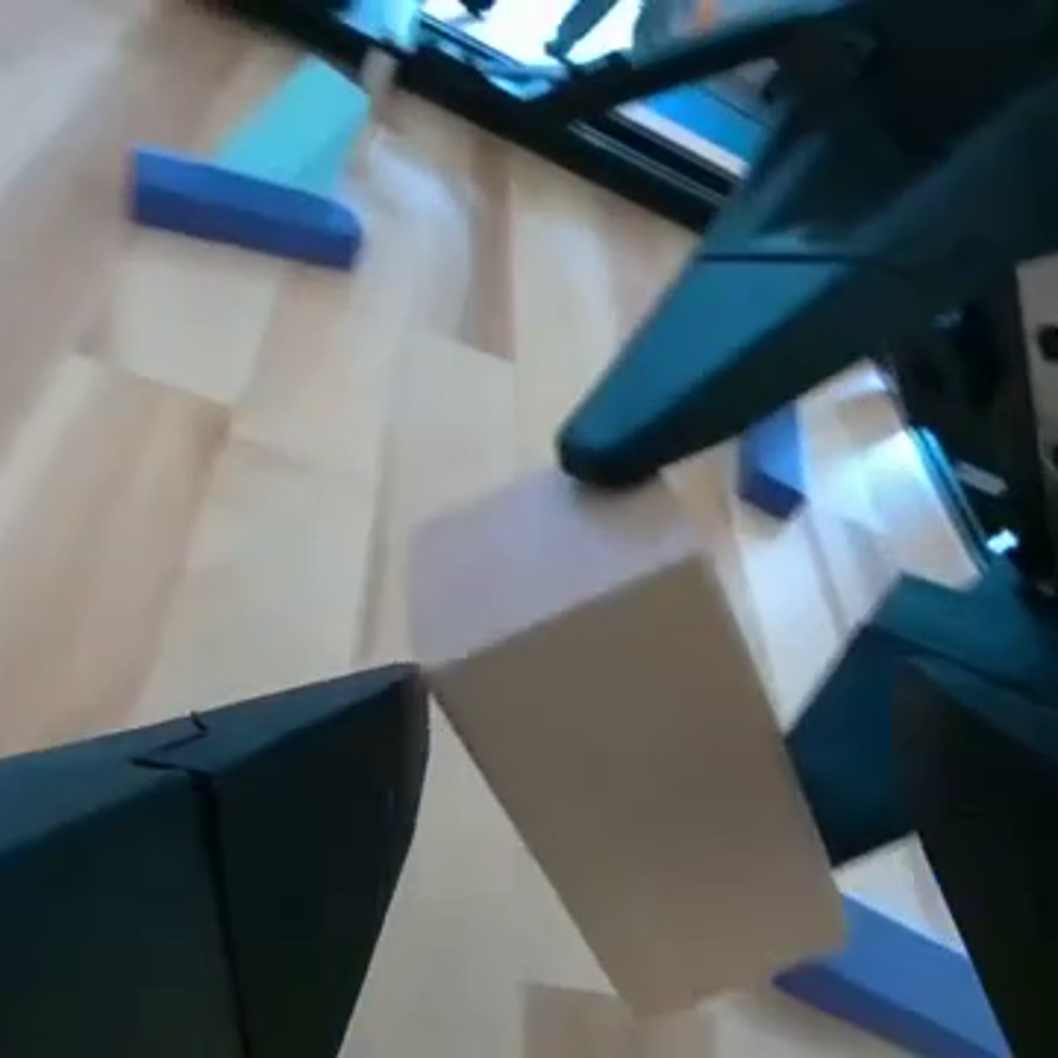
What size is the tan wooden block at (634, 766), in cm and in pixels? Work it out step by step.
Actual size ≈ 7.0 cm
Edges: (509, 490), (734, 985)
Size in the image = √((734 - 509)² + (985 - 490)²) = 544 px
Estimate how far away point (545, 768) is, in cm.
10.3
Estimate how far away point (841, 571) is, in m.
0.372
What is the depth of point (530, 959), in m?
0.199
